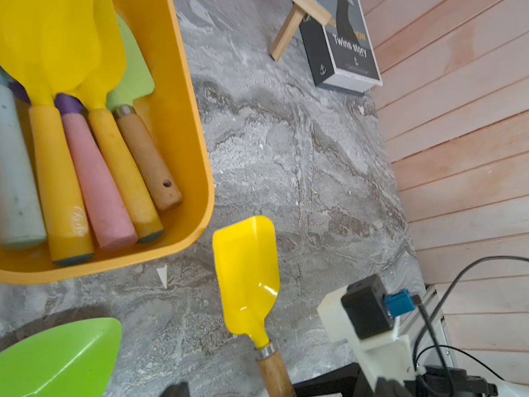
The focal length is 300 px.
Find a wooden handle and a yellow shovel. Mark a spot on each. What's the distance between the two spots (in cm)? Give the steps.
Wooden handle: pixel (162, 188), depth ≈ 24.5 cm
Yellow shovel: pixel (243, 242), depth ≈ 24.7 cm
Difference across the image ≈ 7.7 cm
Depth difference = 24.7 − 24.5 = 0.2 cm
Distance = √(difference across the image² + depth difference²) = √(7.7² + 0.2²) = 7.7 cm
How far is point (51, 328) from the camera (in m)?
0.207
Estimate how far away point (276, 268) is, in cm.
26.6
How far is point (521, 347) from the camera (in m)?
0.608
